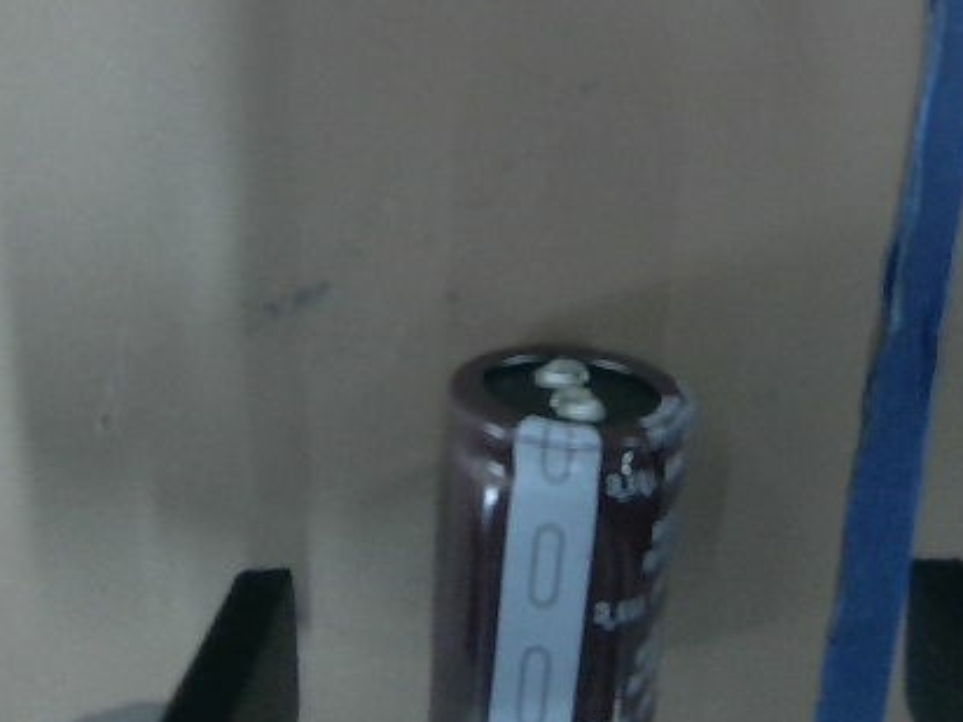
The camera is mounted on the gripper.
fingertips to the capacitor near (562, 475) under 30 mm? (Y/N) N
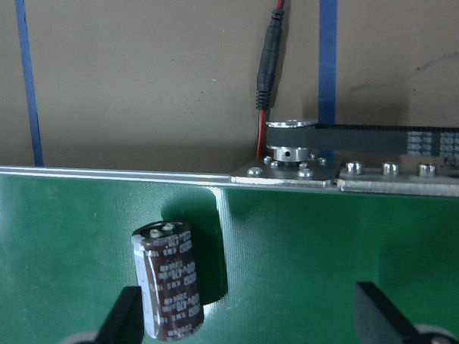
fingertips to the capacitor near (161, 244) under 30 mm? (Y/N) N
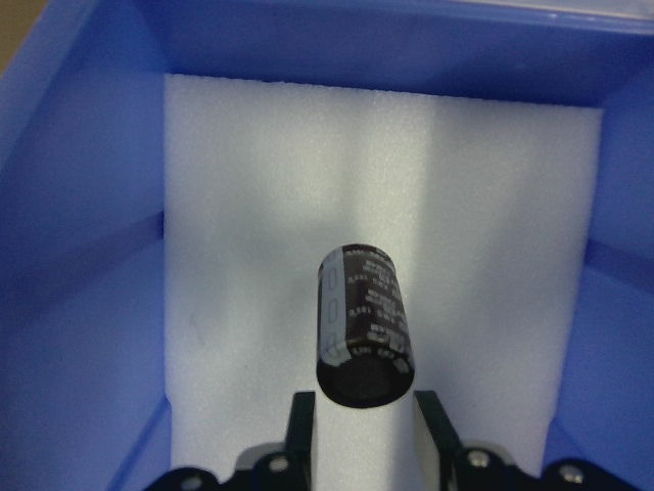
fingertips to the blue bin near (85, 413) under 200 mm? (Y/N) Y
